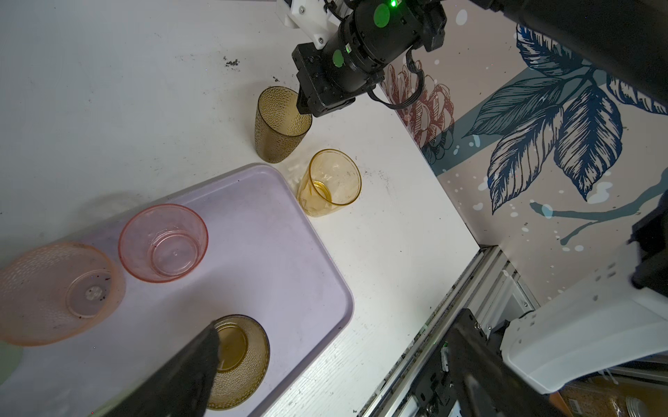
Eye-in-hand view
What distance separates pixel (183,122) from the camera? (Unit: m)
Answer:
Roughly 0.356 meters
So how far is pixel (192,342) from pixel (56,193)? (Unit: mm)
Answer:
Roughly 331 millimeters
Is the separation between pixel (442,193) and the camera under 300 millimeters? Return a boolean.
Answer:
False
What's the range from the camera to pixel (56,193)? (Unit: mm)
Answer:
Roughly 268 millimeters
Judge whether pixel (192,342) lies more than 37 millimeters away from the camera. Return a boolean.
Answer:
True
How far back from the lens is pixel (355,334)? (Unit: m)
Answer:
Roughly 0.366 meters
